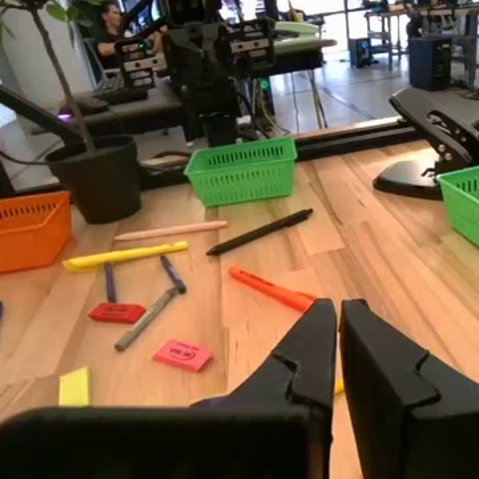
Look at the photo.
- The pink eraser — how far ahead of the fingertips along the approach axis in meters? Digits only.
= 0.189
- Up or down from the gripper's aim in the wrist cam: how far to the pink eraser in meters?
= down by 0.146
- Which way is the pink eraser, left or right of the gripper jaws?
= left
